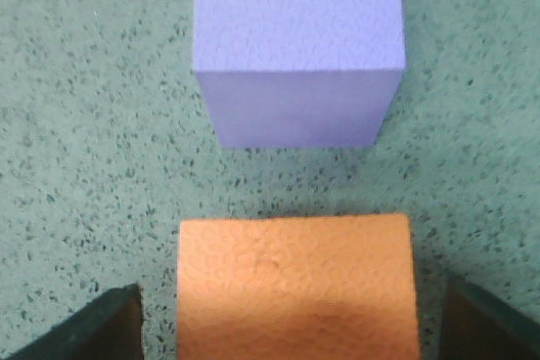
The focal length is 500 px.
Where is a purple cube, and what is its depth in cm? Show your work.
Location: (298, 60)
Edges: (193, 63), (405, 63)
Size in pixels = 405 - 193 = 212 px
True size: about 6.0 cm
Depth = focal length * true size / size in pixels = 500 * 6.0 / 212 = 14.2 cm
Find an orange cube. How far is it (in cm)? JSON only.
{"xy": [298, 336], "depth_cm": 12.2}
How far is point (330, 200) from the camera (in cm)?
19.5
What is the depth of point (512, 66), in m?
0.21
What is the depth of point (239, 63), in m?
0.14
